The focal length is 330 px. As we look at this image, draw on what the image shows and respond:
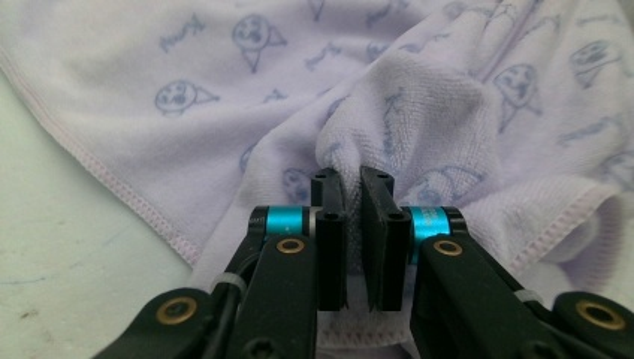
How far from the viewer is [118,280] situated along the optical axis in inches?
4.70

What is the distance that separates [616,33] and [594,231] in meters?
0.127

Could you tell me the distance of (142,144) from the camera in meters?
0.146

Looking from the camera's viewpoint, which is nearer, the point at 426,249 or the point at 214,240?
the point at 426,249

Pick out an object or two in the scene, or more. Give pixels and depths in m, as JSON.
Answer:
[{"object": "cloth", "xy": [389, 112], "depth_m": 0.131}]

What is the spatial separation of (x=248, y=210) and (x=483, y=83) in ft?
0.411

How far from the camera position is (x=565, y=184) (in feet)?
0.358

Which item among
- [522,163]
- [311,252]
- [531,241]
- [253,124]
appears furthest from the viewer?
[253,124]

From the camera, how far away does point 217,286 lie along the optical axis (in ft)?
0.208

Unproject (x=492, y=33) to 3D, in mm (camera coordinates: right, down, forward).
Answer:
(91, -76, 167)

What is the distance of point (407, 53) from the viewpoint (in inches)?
5.47

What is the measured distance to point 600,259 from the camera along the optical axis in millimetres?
111

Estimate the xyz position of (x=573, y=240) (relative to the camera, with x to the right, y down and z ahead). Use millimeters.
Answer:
(90, 21, 113)

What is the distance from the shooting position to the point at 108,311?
11.4 cm

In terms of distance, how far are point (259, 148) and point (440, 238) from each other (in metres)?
0.071

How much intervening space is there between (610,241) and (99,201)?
191 mm

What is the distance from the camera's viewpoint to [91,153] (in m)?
0.141
